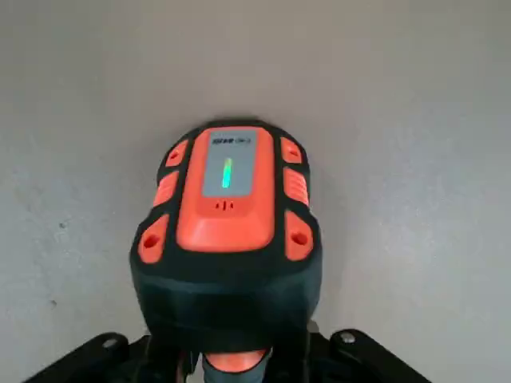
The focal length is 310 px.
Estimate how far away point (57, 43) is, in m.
0.150
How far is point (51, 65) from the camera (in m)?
0.152
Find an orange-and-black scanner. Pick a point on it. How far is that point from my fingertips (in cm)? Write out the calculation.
Where the fingertips would meet: pixel (239, 301), depth ≈ 15.6 cm
Orange-and-black scanner: pixel (226, 254), depth ≈ 10.0 cm
Ahead = object depth − fingertip depth = 10.0 − 15.6 = -5.6 cm
Right of the fingertips ≈ -0.1 cm
Down from the fingertips ≈ -3.5 cm
Distance = √(ahead² + right² + down²) = √((-5.6)² + (-0.1)² + (-3.5)²) = 6.6 cm
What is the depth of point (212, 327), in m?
0.096
